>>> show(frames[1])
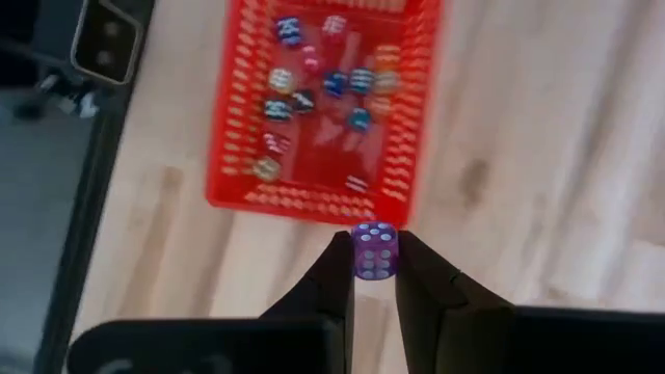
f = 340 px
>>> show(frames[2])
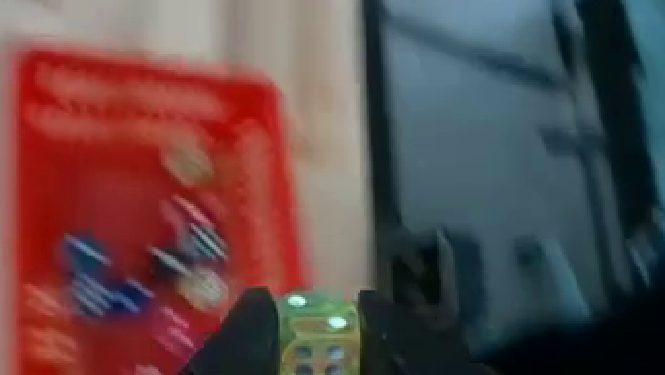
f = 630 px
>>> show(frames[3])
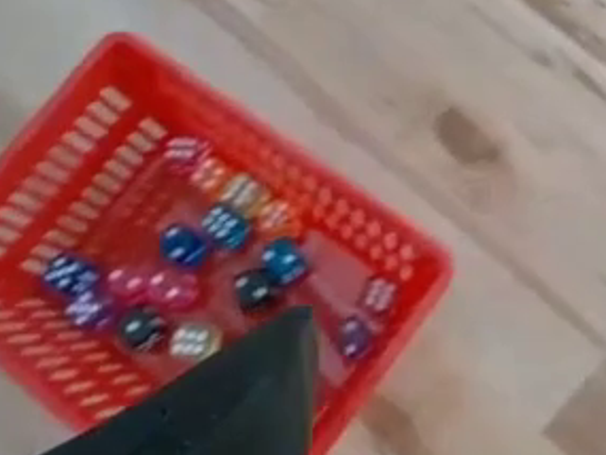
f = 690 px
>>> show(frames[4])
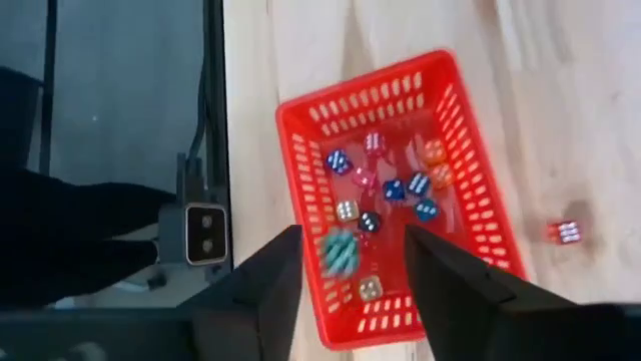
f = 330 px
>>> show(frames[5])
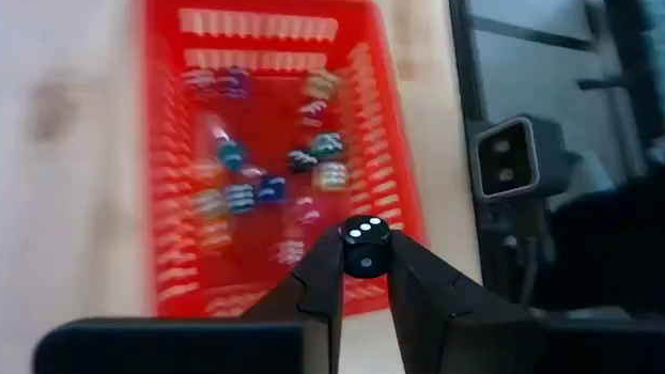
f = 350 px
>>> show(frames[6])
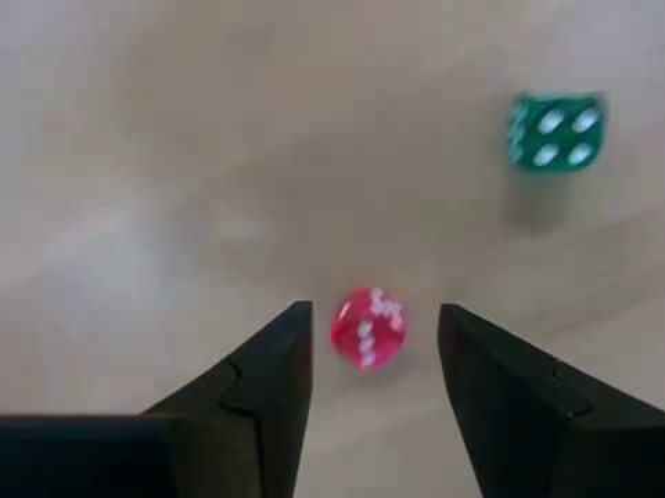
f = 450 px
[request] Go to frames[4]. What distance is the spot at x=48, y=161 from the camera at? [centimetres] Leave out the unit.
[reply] 151.7
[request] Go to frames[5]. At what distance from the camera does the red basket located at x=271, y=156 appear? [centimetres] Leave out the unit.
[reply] 20.1
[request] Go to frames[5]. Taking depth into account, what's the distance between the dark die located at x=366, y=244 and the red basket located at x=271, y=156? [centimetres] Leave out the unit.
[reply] 11.8
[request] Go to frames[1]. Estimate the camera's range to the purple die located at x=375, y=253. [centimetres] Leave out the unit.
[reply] 9.4
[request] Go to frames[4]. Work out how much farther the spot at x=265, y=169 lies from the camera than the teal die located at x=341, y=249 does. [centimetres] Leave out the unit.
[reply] 4.6
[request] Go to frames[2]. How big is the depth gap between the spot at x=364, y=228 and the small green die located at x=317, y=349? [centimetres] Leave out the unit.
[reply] 25.2
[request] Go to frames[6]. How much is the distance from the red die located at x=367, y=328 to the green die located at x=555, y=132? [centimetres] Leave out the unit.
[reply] 5.5
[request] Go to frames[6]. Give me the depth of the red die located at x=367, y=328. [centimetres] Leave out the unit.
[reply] 10.1
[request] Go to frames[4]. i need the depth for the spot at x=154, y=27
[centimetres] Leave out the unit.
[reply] 142.4
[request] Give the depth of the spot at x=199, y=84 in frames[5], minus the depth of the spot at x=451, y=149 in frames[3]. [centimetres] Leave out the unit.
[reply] -9.3
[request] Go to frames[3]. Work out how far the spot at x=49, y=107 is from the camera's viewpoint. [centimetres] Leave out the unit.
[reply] 26.2
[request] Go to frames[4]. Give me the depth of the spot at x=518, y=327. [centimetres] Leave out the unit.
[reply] 5.2
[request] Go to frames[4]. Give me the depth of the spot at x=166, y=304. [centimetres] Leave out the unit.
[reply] 120.9
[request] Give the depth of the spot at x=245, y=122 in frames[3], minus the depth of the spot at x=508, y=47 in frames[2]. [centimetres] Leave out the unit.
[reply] -182.7
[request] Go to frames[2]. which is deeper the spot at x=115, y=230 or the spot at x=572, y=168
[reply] spot at x=572, y=168
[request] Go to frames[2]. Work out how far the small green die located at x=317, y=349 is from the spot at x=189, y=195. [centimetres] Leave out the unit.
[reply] 20.2
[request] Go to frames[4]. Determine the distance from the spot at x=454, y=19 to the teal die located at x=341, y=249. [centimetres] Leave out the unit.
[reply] 19.1
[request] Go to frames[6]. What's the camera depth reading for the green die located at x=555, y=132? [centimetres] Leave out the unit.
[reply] 8.1
